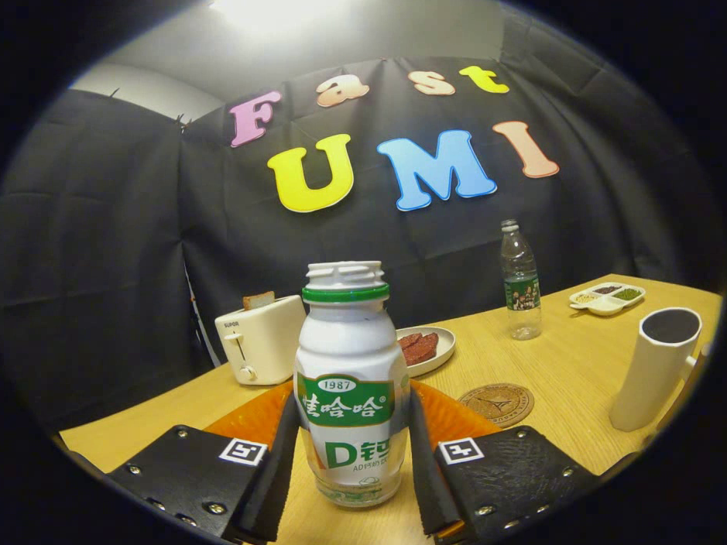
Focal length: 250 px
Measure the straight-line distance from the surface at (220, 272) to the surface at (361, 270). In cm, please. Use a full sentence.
Between the surface at (220, 272) and the surface at (361, 270), the distance is 90.9 centimeters.
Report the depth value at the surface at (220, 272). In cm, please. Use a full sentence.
Judging by eye, the surface at (220, 272) is 84.0 centimeters from the camera.
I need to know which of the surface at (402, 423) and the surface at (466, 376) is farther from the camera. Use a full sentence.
Between the surface at (402, 423) and the surface at (466, 376), the greater distance from the camera belongs to the surface at (466, 376).
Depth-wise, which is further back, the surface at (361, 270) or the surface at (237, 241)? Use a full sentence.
Between the surface at (237, 241) and the surface at (361, 270), the one that lies farther from the camera is the surface at (237, 241).
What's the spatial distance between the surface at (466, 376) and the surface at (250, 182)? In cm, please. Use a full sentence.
From the surface at (466, 376) to the surface at (250, 182) it is 96.3 centimeters.
